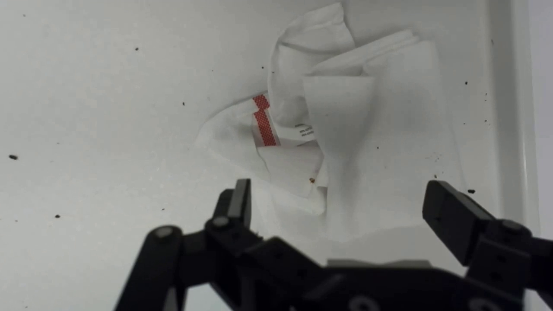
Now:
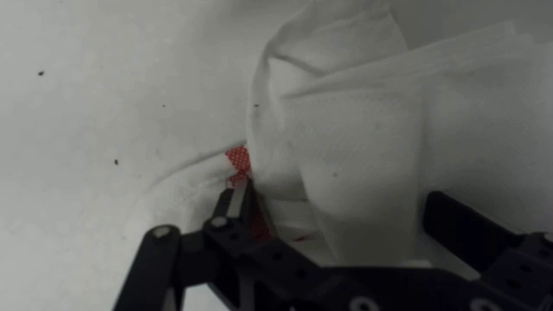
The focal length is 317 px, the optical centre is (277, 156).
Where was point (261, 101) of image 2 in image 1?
[275, 70]
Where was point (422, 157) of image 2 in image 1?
[359, 101]
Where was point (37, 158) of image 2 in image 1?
[135, 101]
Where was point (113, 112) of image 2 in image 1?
[182, 74]
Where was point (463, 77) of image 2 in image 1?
[382, 57]
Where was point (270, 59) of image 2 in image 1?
[279, 46]
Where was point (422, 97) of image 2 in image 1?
[360, 68]
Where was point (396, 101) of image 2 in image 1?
[346, 69]
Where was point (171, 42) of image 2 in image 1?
[218, 32]
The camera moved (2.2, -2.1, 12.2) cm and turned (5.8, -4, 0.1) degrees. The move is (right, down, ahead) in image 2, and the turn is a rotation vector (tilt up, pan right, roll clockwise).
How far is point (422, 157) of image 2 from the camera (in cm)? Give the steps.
In image 1: (359, 101)
Lens distortion: small
Corrected for the turn = (359, 101) rotated by (-5.8, 4, -0.1) degrees = (382, 133)
Parallax in x = 382 - 422 = -40 px
Pixels from centre = 382 - 277 = 105 px
Depth = (focal length * move right - pixels from centre * move ahead) / parallax = (317 * 2.2 - 105 * 12.2) / (-40) = (697.4 - 1281) / (-40) = -583.6 / (-40) = 14.6 cm
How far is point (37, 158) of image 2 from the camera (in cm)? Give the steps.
In image 1: (135, 101)
Lens distortion: small
Corrected for the turn = (135, 101) rotated by (-5.8, 4, -0.1) degrees = (162, 135)
Parallax in x = 162 - 37 = 125 px
Pixels from centre = 162 - 277 = -115 px
Depth = (focal length * move right - pixels from centre * move ahead) / parallax = (317 * 2.2 - (-115) * 12.2) / 125 = (697.4 - (-1403)) / 125 = 2100.4 / 125 = 16.8 cm
